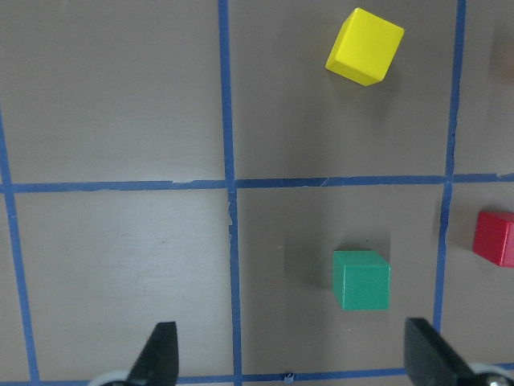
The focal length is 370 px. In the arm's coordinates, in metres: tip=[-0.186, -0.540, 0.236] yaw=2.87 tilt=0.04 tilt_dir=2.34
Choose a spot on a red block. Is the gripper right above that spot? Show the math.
Red block: pixel (493, 244)
Spot straight below the gripper: (264, 216)
Offset right in the image ≈ 0.242 m
Offset up in the image ≈ -0.033 m
Image right, in the arm's axes = (cos(yaw), sin(yaw)) = (cos(2.87), sin(2.87)) = (-0.963, 0.268)
Image up, in the arm's axes = (-sin(yaw), cos(yaw)) = (-0.268, -0.963)
Move = offset right · image right + offset up · image up = 0.242 · (-0.963, 0.268) + (-0.033) · (-0.268, -0.963) = (-0.224, 0.097) m
Target = tip + move = (-0.186, -0.540) + (-0.224, 0.097) = (-0.410, -0.443) m
Length of the move = √((-0.224)² + 0.097²) = 0.244 m
Lined up (within 0.02 m)? 0.244 ≥ 0.02, so no
